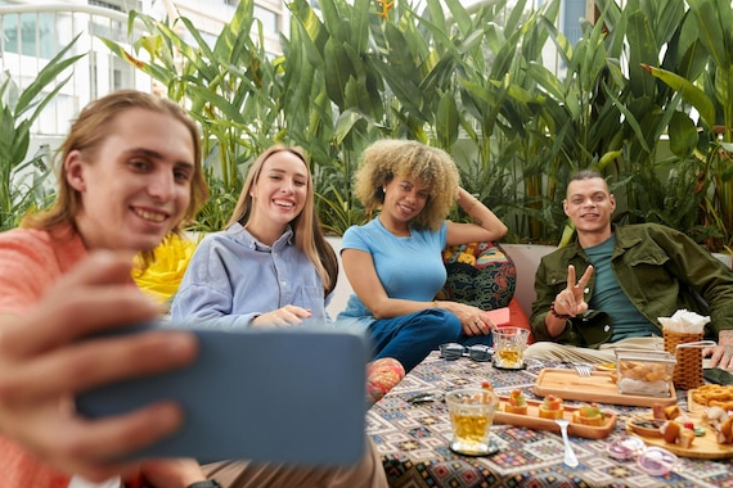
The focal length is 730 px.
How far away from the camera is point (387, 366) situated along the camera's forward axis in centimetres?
214

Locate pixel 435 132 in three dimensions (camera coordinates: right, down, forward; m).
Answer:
(0.36, -0.58, 3.78)

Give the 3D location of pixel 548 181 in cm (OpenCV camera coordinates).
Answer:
(88, -30, 353)

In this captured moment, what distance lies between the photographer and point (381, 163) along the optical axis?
9.56ft

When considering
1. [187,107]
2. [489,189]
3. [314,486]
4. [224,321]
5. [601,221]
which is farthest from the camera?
[187,107]

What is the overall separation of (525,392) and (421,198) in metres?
1.26

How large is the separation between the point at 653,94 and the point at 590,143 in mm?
338

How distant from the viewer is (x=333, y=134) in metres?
3.60

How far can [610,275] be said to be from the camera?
285 centimetres

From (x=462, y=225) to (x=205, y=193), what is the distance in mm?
2181

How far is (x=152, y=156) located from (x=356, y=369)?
18.0 inches

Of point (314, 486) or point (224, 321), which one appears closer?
point (314, 486)

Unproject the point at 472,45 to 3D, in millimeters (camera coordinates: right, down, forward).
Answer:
(491, -920, 3366)

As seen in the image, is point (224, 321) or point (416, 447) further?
point (224, 321)

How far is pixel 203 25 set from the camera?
10836 millimetres

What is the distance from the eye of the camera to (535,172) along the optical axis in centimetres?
343

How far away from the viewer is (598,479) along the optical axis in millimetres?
1180

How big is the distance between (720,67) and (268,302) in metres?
2.21

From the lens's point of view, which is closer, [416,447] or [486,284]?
[416,447]

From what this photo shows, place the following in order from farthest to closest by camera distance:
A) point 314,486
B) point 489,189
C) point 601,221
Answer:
point 489,189, point 601,221, point 314,486

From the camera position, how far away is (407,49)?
3498 mm

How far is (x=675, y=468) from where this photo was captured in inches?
48.3

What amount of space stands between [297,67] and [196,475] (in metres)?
2.80
